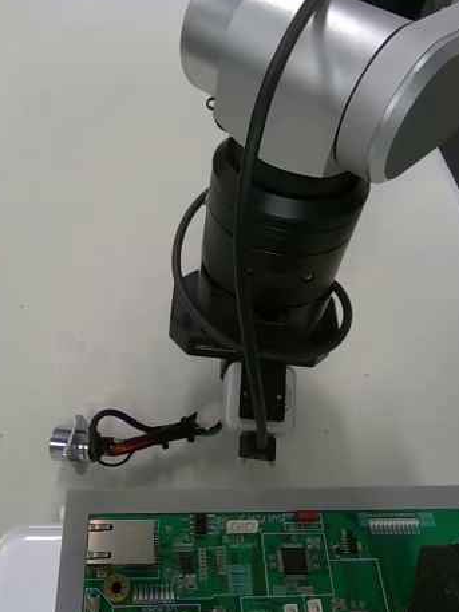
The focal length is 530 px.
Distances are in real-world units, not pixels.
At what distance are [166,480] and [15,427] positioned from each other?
122 mm

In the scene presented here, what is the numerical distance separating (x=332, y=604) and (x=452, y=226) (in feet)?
1.593

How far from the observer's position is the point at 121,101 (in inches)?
25.72

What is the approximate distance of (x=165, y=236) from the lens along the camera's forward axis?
20.59 inches

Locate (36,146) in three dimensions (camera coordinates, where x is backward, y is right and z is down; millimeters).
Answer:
(-582, -216, -179)

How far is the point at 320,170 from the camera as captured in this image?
9.70 inches

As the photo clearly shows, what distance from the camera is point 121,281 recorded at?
0.482 meters

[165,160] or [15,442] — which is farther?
[165,160]

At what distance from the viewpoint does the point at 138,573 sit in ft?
0.632

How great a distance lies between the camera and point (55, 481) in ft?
1.211

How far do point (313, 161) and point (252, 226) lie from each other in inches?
1.79

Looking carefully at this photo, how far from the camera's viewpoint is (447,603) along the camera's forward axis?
0.294 feet

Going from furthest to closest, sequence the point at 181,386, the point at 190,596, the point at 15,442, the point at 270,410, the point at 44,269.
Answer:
the point at 44,269 > the point at 181,386 > the point at 15,442 > the point at 270,410 > the point at 190,596

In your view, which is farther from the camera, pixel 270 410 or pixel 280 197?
pixel 270 410

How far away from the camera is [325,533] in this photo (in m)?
0.214

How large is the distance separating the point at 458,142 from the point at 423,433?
82.50 inches

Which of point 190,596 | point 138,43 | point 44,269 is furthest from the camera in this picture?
point 138,43

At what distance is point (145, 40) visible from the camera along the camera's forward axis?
75.1 centimetres

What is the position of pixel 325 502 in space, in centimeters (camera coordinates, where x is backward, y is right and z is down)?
(-22.1, 4.1, 8.3)

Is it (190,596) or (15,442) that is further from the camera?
(15,442)

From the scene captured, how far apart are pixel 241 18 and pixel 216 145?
1.269ft

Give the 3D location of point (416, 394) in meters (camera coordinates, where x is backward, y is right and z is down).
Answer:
(-0.454, 0.159, 0.076)

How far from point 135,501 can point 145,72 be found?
0.627 meters
